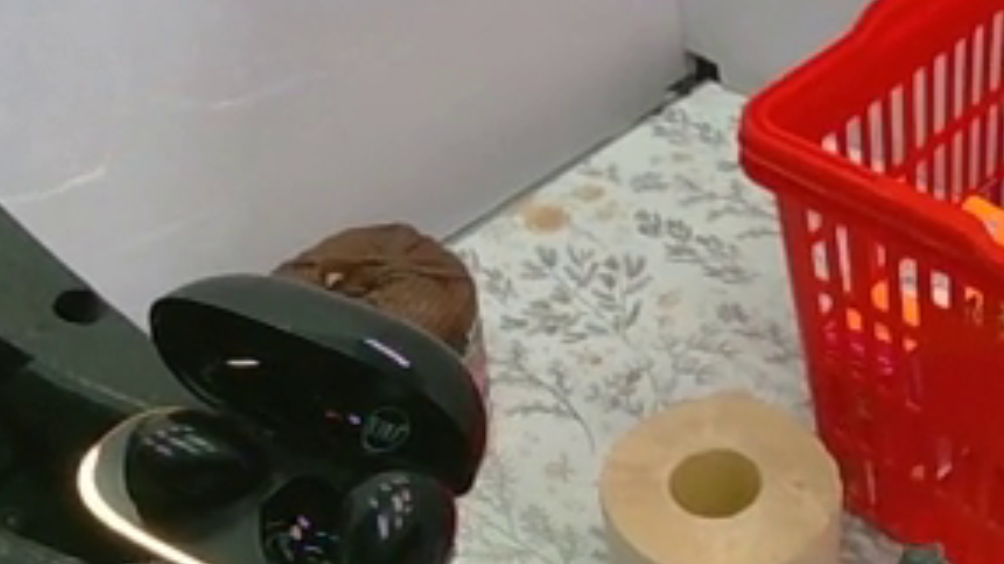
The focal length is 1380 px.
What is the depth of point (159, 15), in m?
0.76
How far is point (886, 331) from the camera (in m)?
0.59
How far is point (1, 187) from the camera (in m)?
0.74
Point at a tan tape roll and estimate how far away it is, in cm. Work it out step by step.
Position in the image: (725, 499)
Opposite edges: (610, 555), (837, 555)
Span in pixels = 837 − 610 = 227 px
Actual span ≈ 9.8 cm
Distance = focal length × actual span / span in pixels = 1380 × 9.8 / 227 = 59.6 cm
